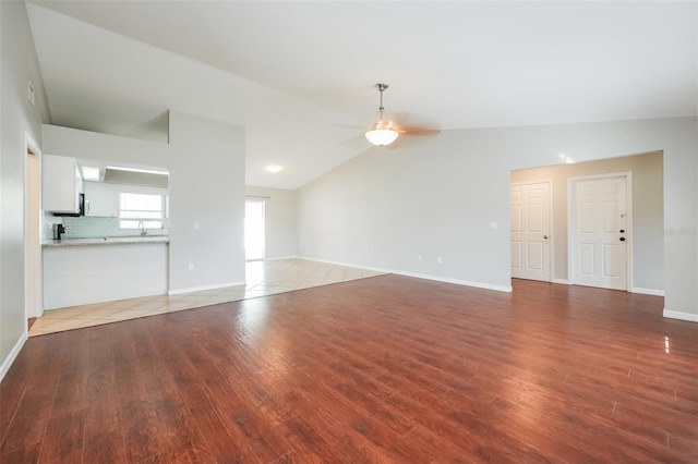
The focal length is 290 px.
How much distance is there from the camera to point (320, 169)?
8.49 meters

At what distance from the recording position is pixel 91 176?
523 centimetres

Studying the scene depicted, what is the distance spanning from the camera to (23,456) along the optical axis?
1.43m

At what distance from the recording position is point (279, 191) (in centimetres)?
978

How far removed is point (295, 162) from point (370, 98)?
3.96 m

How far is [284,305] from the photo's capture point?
13.8 feet

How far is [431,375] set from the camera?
2.23 metres

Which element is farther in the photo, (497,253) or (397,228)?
(397,228)

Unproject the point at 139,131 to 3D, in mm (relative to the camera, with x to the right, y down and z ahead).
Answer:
(-3921, -1884, 5367)

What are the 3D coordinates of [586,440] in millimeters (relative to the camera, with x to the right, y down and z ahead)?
(1269, 1117, 1537)

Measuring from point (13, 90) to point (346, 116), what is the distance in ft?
14.0

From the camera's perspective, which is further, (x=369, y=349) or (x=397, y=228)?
(x=397, y=228)

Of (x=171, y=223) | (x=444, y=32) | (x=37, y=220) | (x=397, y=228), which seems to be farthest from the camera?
(x=397, y=228)

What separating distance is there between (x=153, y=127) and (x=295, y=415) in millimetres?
5734

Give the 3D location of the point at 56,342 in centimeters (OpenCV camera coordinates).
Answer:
(-291, 110, 285)

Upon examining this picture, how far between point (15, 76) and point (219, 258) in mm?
3439

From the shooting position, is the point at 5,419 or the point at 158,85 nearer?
the point at 5,419

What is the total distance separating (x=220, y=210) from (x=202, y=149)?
111 centimetres

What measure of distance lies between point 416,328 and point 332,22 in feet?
10.4

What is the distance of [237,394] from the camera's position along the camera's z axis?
1973 mm

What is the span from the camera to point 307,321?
3496 mm

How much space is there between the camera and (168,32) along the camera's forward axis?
2.84 metres

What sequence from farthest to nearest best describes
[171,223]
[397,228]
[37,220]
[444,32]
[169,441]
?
[397,228] → [171,223] → [37,220] → [444,32] → [169,441]
